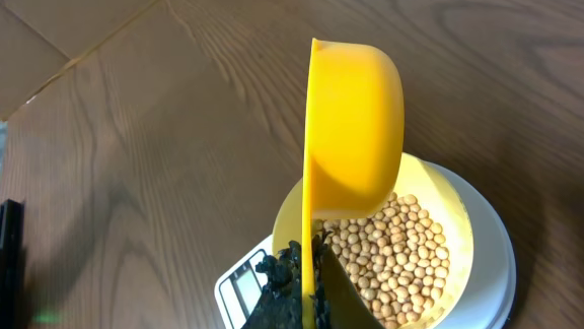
Q1. Am I right that the surface at (x=170, y=43) is closer to the camera than the surface at (x=209, y=221), or not?
A1. No

Q2. How far from the surface at (x=69, y=279) is the surface at (x=85, y=11)? Roughly is fine.
A2. Approximately 59 cm

Q3. How far is the surface at (x=376, y=238) away from the surface at (x=61, y=193)? Roughly is fine.
A3. Approximately 50 cm

Q4. Calculate the distance from the surface at (x=170, y=43) to the surface at (x=214, y=35). Roughly is fine.
A4. Approximately 11 cm

